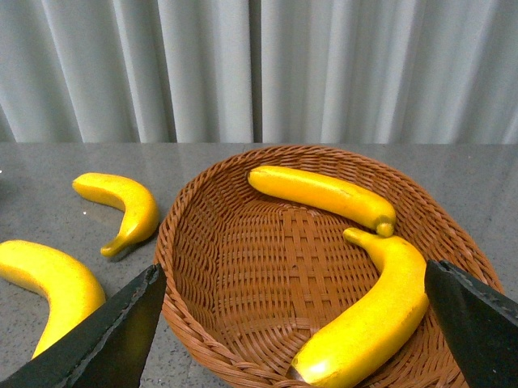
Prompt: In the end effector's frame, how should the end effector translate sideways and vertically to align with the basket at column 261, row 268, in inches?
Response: 0.2 to the left, 5.9 down

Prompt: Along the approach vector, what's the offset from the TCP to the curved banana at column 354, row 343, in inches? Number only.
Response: 2.1

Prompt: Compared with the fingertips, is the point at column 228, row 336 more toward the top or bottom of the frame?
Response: bottom

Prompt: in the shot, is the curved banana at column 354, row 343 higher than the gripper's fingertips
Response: no

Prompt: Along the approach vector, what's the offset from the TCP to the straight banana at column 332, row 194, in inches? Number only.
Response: 9.7

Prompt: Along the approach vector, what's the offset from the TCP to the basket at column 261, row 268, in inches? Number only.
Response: 6.4

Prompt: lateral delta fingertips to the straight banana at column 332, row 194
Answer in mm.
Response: 75 to the right

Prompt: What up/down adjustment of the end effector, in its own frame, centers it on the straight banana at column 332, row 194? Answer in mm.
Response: 112 down

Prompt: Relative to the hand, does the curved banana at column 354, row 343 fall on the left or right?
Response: right

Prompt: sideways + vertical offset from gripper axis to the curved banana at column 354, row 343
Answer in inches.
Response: 2.0 to the right, 4.4 down

